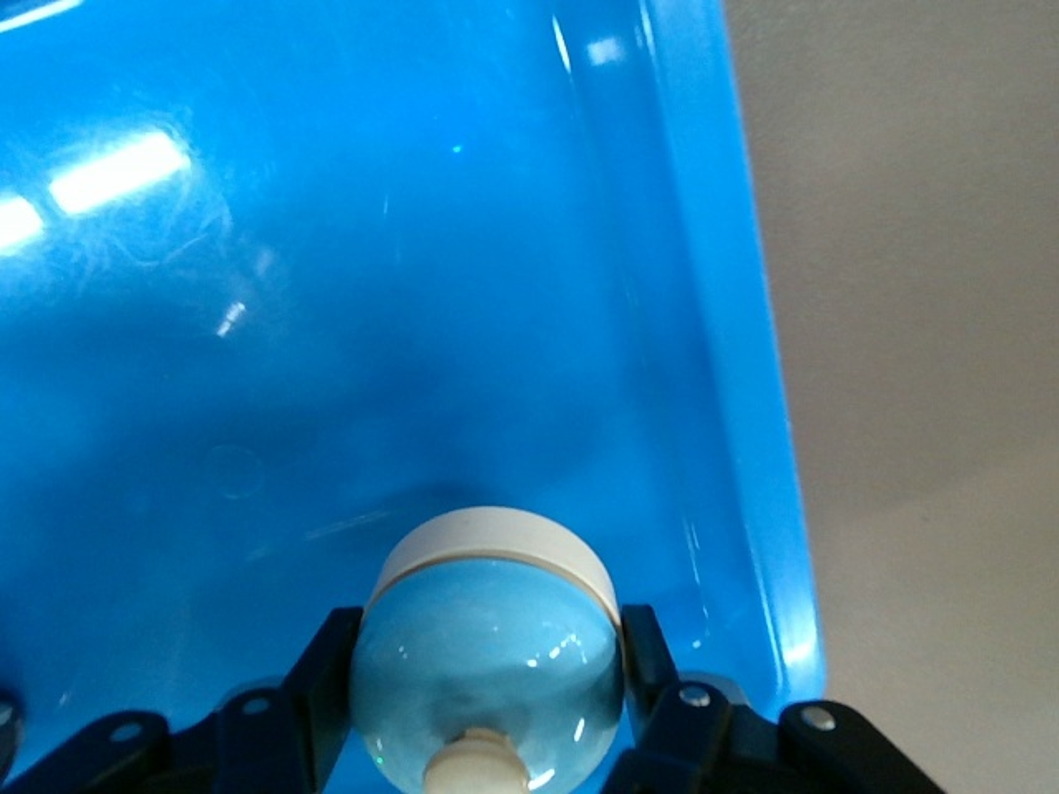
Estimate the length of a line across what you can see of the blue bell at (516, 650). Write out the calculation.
True size ≈ 5.6 cm
Opposite edges: (354, 650), (622, 650)
Size in the image = 622 - 354 = 268 px
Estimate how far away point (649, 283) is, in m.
0.152
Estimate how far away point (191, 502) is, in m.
0.176
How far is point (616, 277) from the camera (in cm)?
15.7
